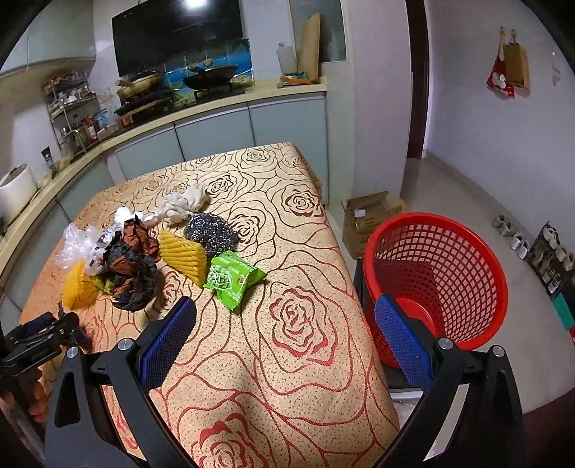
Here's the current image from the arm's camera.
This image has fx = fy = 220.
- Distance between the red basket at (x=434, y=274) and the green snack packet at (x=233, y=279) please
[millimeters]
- 324 millimeters or so.
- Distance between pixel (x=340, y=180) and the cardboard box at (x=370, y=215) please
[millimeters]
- 263 millimeters or so.
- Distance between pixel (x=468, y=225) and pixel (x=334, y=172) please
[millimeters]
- 1037 millimeters or so.
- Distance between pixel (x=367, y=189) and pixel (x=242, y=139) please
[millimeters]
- 659 millimeters or so.
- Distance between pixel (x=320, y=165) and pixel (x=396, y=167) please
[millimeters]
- 419 millimeters or so.
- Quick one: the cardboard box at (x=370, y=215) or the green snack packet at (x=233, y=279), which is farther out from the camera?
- The cardboard box lies farther out.
